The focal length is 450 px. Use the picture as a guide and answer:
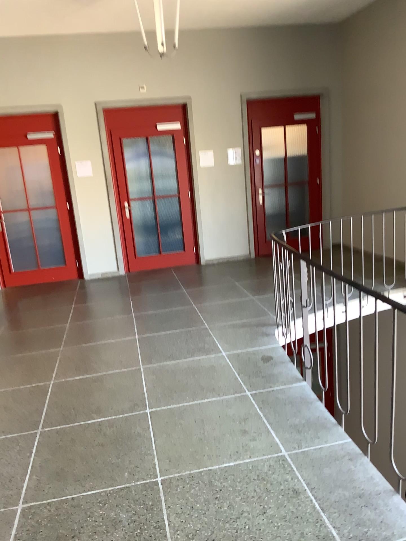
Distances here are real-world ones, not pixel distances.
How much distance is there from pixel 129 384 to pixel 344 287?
176 centimetres

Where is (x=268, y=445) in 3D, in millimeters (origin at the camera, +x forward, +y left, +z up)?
(2506, -371, -1012)

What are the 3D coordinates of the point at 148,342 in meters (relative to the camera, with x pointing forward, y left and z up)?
(4.13, 0.50, -0.72)

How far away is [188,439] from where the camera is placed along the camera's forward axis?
262 centimetres

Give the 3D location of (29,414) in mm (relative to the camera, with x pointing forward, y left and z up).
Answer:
(3039, 1167, -1013)

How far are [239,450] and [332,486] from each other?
53cm

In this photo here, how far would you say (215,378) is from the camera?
3.36 m

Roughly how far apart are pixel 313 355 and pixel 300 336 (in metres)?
0.18

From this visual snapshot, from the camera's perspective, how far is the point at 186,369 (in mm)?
3527

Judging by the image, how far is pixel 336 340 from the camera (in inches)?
103

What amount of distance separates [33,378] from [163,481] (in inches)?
68.4

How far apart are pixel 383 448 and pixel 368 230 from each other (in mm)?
3064

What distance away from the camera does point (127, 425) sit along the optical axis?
282 centimetres

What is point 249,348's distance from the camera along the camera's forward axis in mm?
3838

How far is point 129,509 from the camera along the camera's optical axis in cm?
212

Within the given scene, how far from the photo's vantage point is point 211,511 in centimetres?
207

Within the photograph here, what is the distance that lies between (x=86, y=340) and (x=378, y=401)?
2877 mm

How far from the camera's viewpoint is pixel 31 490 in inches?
90.5
